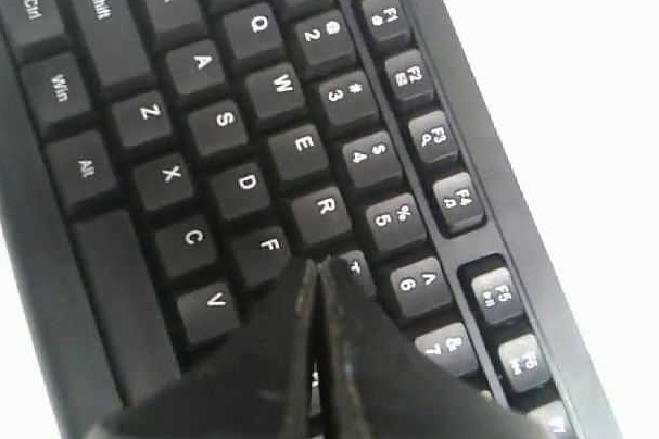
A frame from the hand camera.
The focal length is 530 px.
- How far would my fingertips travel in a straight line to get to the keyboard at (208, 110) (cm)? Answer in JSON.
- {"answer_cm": 6.8}
